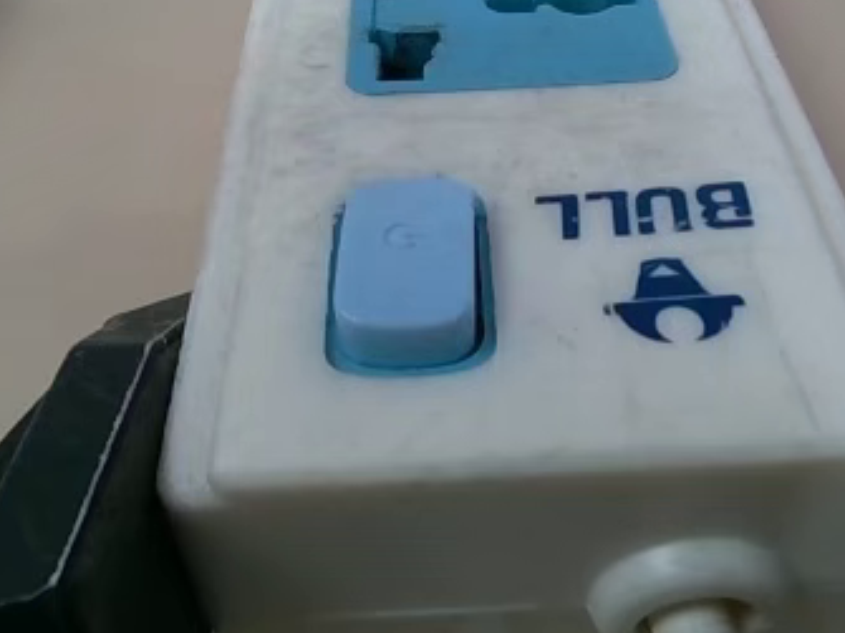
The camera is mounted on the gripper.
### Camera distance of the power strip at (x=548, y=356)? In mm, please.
71

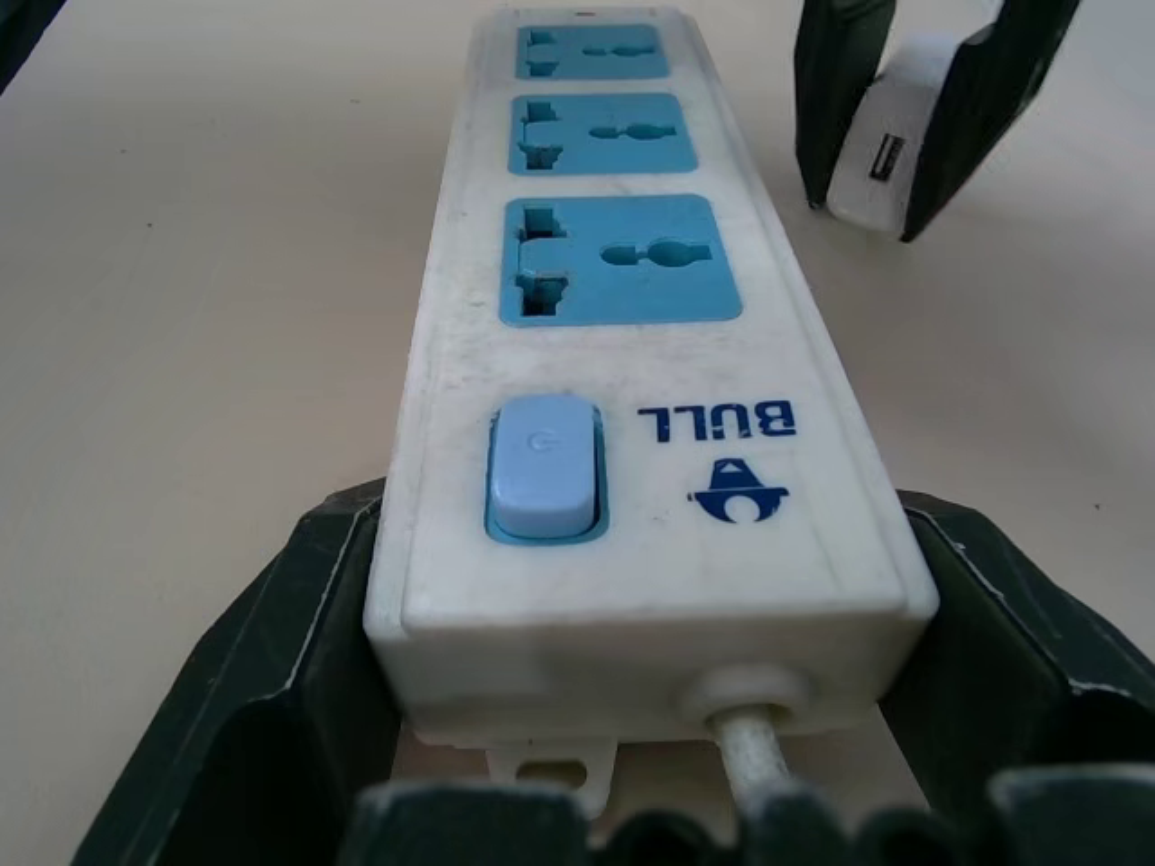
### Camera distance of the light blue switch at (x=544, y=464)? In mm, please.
69

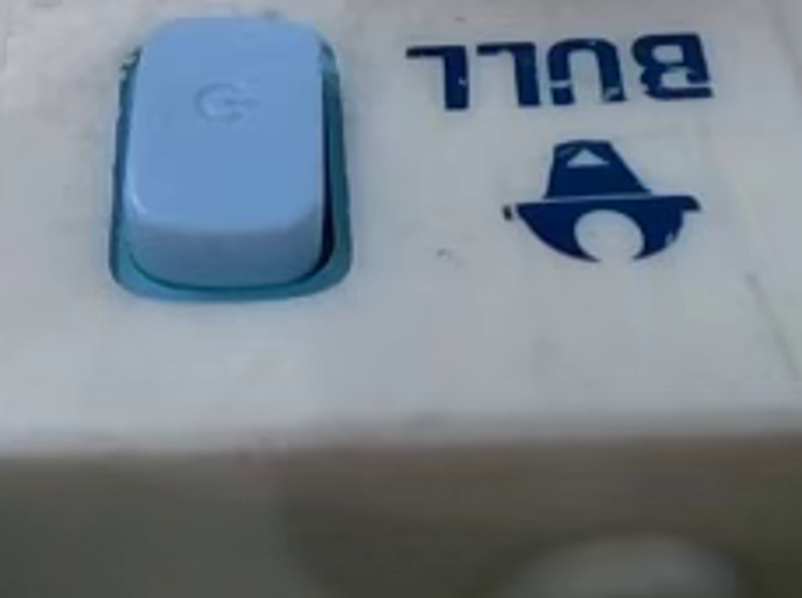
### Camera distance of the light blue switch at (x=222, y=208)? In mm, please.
71

